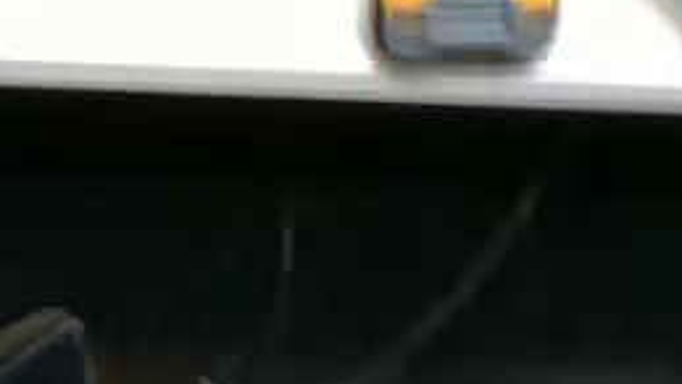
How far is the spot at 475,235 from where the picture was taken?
~36.6 cm
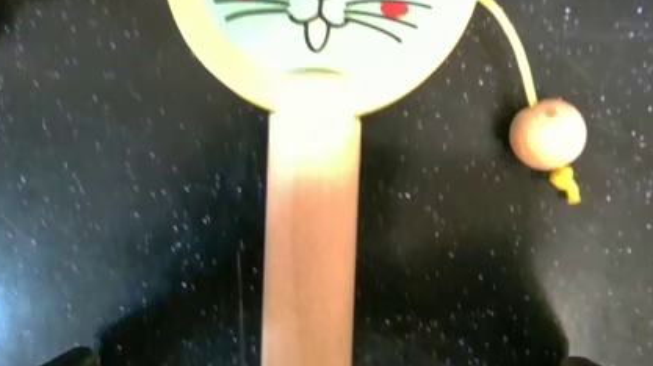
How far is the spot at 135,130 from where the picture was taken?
~9.5 cm
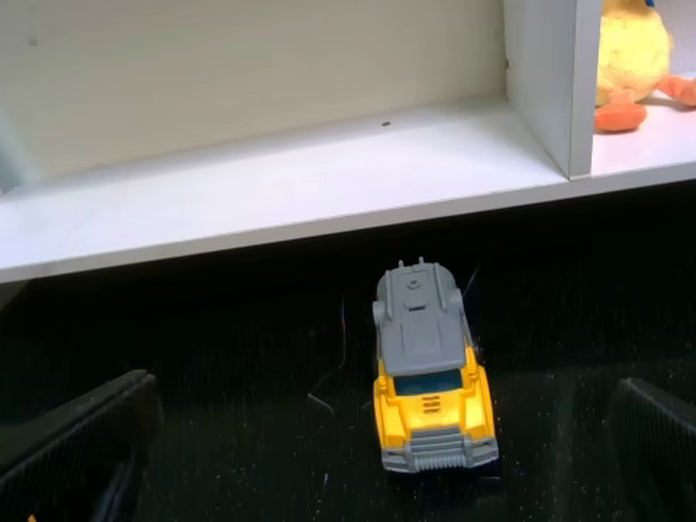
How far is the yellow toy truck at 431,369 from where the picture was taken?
~21.8 cm
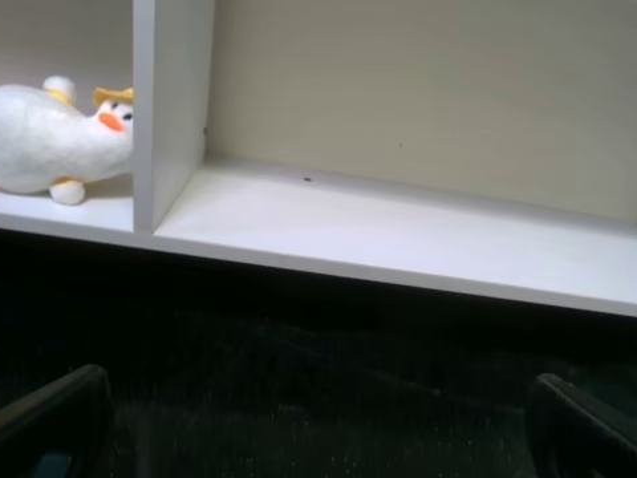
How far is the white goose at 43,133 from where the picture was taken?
~30.3 cm
